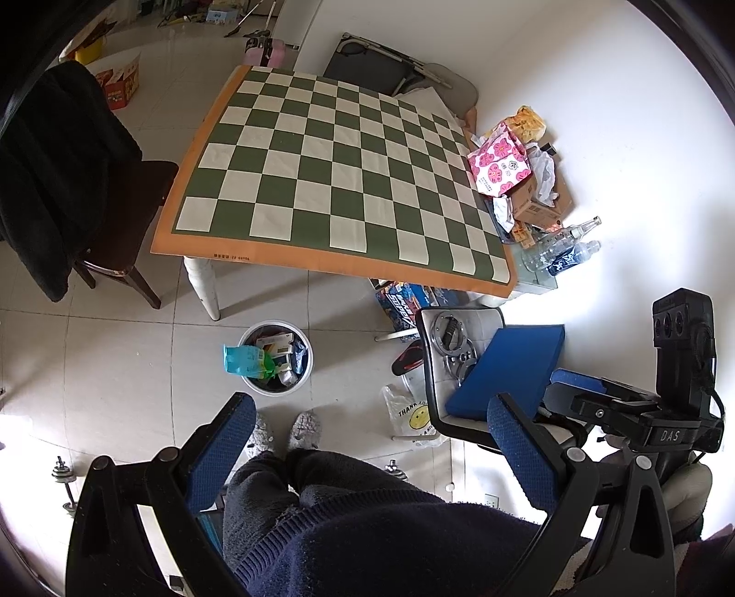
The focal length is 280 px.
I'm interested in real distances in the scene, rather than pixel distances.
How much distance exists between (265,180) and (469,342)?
2.772ft

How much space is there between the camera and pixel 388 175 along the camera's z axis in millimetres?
638

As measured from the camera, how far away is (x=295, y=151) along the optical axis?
0.542 metres

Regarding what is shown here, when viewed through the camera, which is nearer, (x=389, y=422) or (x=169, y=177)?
(x=169, y=177)

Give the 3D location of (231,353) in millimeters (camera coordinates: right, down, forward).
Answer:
(-405, 121, 751)

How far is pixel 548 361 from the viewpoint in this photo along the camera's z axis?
763 mm

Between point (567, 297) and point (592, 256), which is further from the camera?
point (567, 297)

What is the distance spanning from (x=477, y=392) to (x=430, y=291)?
456mm

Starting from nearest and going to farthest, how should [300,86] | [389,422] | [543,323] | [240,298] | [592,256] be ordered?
[300,86]
[592,256]
[543,323]
[240,298]
[389,422]

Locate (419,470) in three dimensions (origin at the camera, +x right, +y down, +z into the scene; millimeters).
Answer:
(250, 784, 1232)

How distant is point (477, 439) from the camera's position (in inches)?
27.74

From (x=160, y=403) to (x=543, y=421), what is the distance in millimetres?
1333

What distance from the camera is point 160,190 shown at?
25.59 inches

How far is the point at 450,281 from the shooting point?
64.9 cm

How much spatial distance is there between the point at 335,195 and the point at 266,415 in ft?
2.878

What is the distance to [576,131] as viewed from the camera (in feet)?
2.293

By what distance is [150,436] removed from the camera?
774 millimetres

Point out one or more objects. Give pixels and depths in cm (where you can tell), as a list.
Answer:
- chair (438,383): 88.7 cm
- checkered table (331,184): 55.5 cm
- yellow smiley bag (414,418): 118.8 cm
- teal packet (246,361): 78.5 cm
- white trash bin (304,381)
- blue cushion (510,368): 84.4 cm
